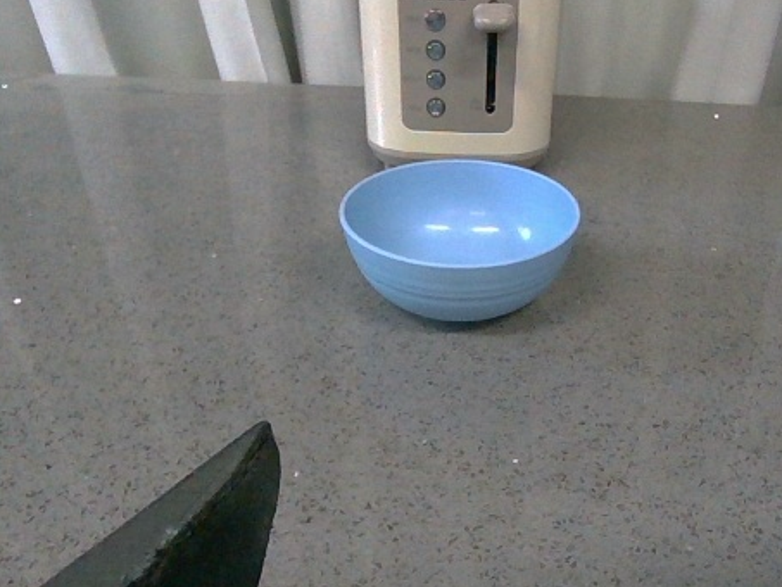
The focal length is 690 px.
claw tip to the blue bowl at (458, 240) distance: 14.0 in
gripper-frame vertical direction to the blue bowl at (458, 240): down
